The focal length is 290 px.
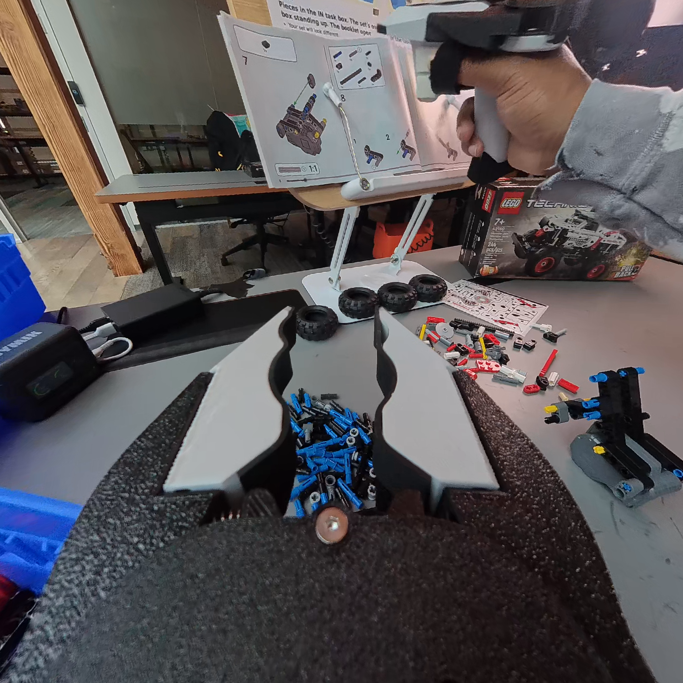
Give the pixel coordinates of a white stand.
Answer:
[369, 281]

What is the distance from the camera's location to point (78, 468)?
0.22 metres

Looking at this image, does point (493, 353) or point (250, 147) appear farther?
point (250, 147)

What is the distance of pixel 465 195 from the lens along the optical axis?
196.2 cm

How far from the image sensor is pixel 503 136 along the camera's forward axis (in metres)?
0.25

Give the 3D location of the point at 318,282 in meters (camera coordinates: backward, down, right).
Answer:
(-0.477, -0.099, -0.038)

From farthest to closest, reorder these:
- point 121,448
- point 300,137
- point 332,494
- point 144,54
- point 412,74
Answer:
point 144,54 > point 412,74 > point 300,137 > point 121,448 > point 332,494

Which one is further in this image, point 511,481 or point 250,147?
point 250,147

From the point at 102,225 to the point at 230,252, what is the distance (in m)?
0.80

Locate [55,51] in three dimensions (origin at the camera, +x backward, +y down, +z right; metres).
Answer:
(-2.270, -2.298, -2.264)

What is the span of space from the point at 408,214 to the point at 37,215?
14.327ft

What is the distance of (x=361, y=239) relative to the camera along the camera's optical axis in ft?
8.78

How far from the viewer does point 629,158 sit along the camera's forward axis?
19.8cm

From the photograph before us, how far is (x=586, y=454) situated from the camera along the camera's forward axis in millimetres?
213

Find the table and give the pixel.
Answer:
(148, 414)

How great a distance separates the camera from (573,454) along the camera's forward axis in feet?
0.73

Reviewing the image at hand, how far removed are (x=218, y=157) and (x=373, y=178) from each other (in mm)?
2415

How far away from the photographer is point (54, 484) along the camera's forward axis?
0.691 ft

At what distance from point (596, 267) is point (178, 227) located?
3.72 meters
